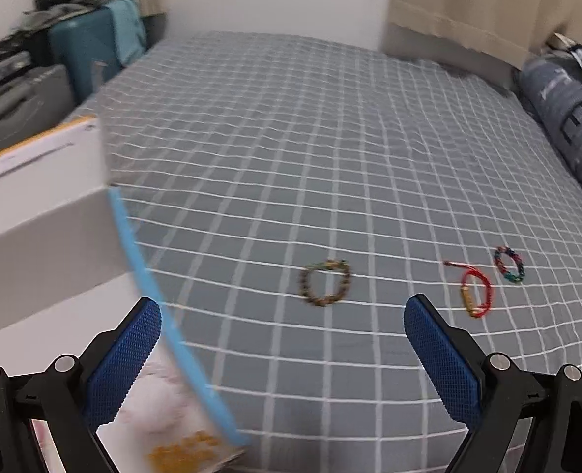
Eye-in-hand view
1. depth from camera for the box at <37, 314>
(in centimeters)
24.5 centimetres
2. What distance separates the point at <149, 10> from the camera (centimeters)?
75.2 centimetres
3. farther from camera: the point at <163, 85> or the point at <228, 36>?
the point at <228, 36>
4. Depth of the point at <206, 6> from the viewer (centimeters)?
85.1 centimetres
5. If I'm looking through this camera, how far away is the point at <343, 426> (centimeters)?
22.9 centimetres
